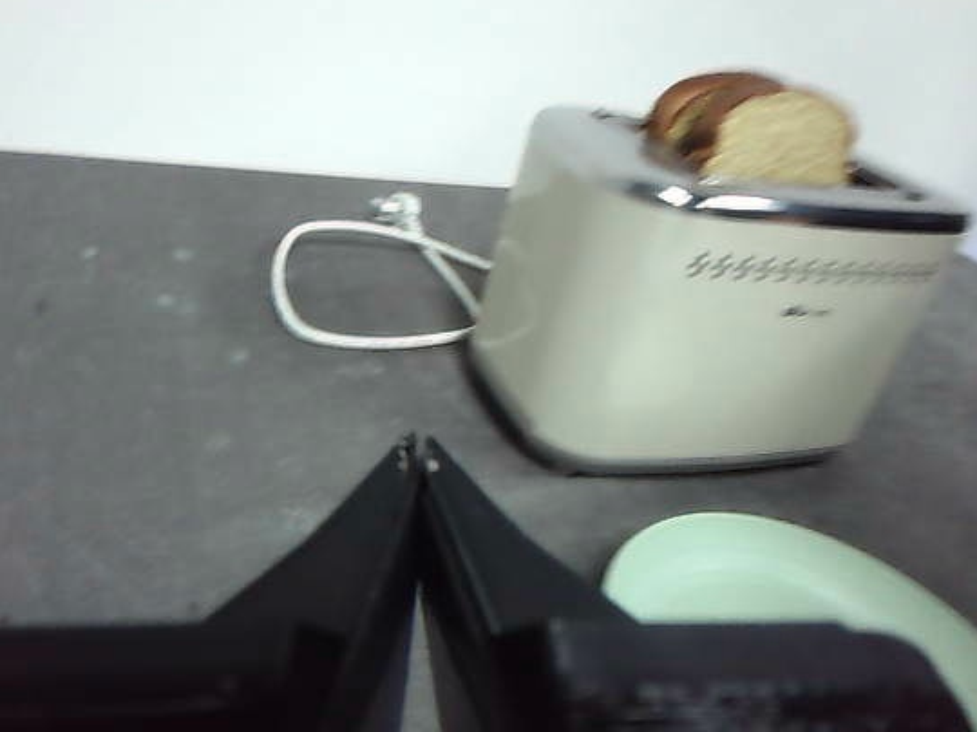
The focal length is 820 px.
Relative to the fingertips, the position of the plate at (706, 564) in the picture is lower.
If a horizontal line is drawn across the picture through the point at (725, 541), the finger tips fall above it.
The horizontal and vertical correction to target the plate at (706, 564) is 15 centimetres to the right and 20 centimetres down.
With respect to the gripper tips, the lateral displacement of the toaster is 13 centimetres to the right.
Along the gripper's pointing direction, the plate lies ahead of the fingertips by 23 centimetres.
